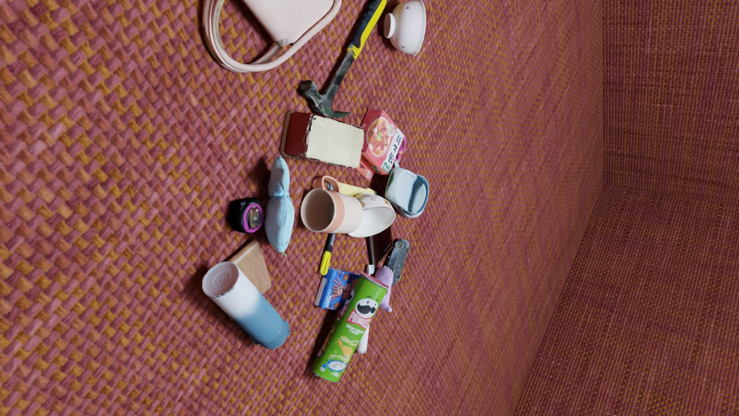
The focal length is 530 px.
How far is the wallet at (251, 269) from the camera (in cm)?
92.4
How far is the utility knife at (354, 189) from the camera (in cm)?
114.3
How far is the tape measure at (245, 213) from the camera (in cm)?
88.6
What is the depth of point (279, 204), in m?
0.889
